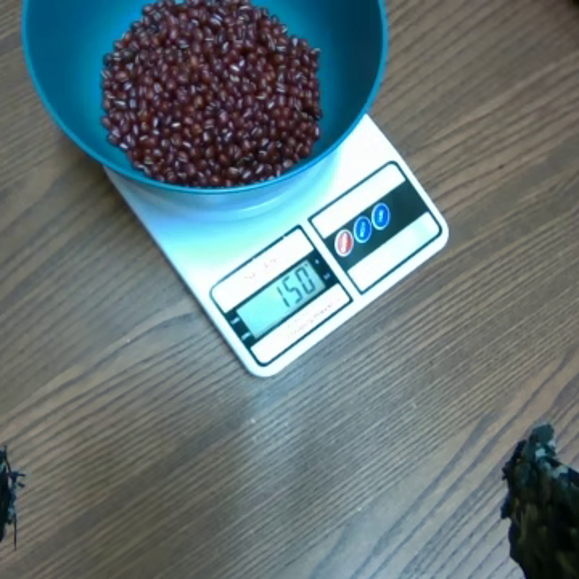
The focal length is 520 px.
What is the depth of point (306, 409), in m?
0.310
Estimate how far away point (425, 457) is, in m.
0.311
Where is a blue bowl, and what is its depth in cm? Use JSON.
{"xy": [73, 29], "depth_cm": 26.2}
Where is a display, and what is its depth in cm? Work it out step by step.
Location: (290, 291)
Endpoints: (246, 324), (315, 274)
Span in the image = sqrt((315 - 246)^2 + (324 - 274)^2) = 85 px
True span ≈ 5.0 cm
Distance from the camera = focal length * true span / span in the image = 520 * 5.0 / 85 = 30.6 cm
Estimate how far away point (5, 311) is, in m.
0.307
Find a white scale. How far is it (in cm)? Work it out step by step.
Location: (287, 254)
Endpoints: (183, 278), (384, 136)
Span in the image = sqrt((384 - 183)^2 + (278 - 136)^2) = 246 px
True span ≈ 15.0 cm
Distance from the camera = focal length * true span / span in the image = 520 * 15.0 / 246 = 31.7 cm
